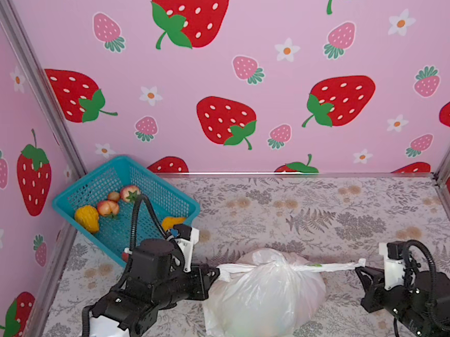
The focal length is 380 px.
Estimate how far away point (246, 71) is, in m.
1.003
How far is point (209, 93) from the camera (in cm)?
105.6
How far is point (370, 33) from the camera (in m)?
0.930
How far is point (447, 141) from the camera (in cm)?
117.6
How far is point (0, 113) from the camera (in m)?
0.827
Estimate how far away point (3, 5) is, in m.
0.831
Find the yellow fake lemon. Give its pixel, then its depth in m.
(88, 216), 1.067 m
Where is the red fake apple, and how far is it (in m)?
(112, 209), 1.097 m
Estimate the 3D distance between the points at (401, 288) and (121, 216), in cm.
79.2
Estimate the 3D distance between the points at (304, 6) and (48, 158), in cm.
78.8
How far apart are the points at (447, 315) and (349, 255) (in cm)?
43.4
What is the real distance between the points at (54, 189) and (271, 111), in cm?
66.5
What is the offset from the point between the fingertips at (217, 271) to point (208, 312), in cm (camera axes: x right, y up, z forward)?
-2.3, -9.7, 4.0
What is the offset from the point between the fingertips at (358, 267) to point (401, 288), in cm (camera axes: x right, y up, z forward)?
5.0, -2.5, -10.6
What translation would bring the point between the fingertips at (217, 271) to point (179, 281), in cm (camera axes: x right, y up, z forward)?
-6.2, 0.1, -11.5
